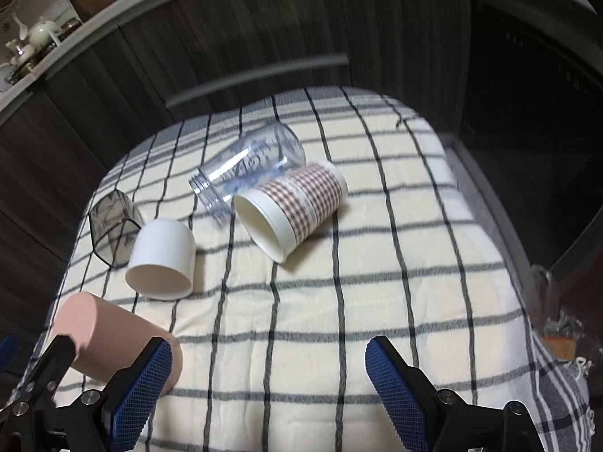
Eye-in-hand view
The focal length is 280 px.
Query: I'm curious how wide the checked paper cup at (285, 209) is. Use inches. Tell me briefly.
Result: 2.3 inches wide.
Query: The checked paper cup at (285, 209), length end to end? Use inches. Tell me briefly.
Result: 4.2 inches.
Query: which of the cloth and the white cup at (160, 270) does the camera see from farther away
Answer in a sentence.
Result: The white cup lies farther out.
